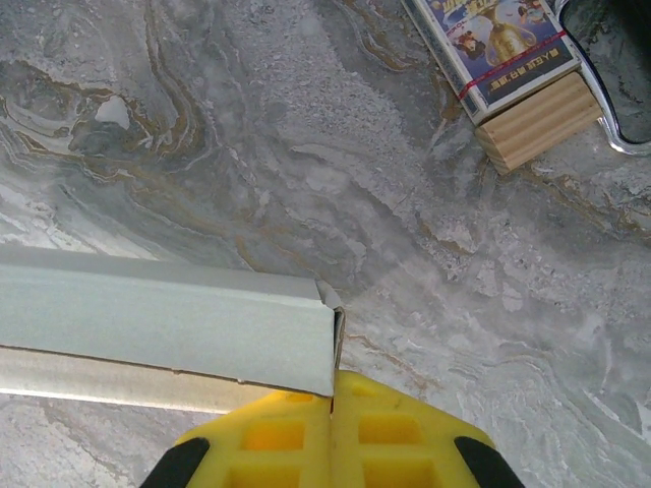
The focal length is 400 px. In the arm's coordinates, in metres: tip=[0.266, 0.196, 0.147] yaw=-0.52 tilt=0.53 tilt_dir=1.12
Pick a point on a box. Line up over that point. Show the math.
Box: pixel (498, 50)
Going straight down, the gripper lands at: (340, 326)
Gap right in the image ≈ 0.088 m
Gap up in the image ≈ 0.147 m
Image right, in the arm's axes = (cos(yaw), sin(yaw)) = (cos(-0.52), sin(-0.52)) = (0.868, -0.497)
Image up, in the arm's axes = (-sin(yaw), cos(yaw)) = (0.497, 0.868)
Move = gap right * image right + gap up * image up = 0.088 * (0.868, -0.497) + 0.147 * (0.497, 0.868) = (0.149, 0.084) m
Goal = tip + move = (0.266, 0.196) + (0.149, 0.084) = (0.415, 0.280) m
Length of the move = sqrt(0.149^2 + 0.084^2) = 0.171 m
Lined up before moving (within 0.02 m)? 0.171 >= 0.02, so no
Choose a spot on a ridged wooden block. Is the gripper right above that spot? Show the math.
Ridged wooden block: pixel (564, 107)
Going straight down, the gripper lands at: (340, 326)
Gap right in the image ≈ 0.123 m
Gap up in the image ≈ 0.117 m
Image right, in the arm's axes = (cos(yaw), sin(yaw)) = (cos(-0.52), sin(-0.52)) = (0.868, -0.497)
Image up, in the arm's axes = (-sin(yaw), cos(yaw)) = (0.497, 0.868)
Move = gap right * image right + gap up * image up = 0.123 * (0.868, -0.497) + 0.117 * (0.497, 0.868) = (0.165, 0.040) m
Goal = tip + move = (0.266, 0.196) + (0.165, 0.040) = (0.431, 0.236) m
Length of the move = sqrt(0.165^2 + 0.040^2) = 0.170 m
Lined up (within 0.02 m)? 0.170 >= 0.02, so no
